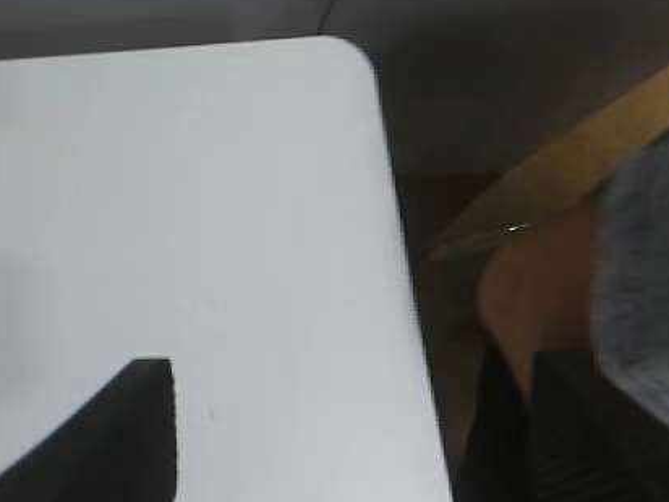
How much farther than point (57,345) is point (374,123) from the camera (mm)? Just the number.
67

What is the distance between the camera and point (225,209) (mm)? Just the number.
438

Please verify whether the lens is less than 300 mm from point (303,68). True or false?
False.

Estimate how far from the lens point (264,151) is. In mm, please. Just the number.
451

what is distance of point (65,91) to the camera
In mm, please. Just the number.
432

Tell me the distance between the camera and point (269,97). In mm, please. Just the number.
459

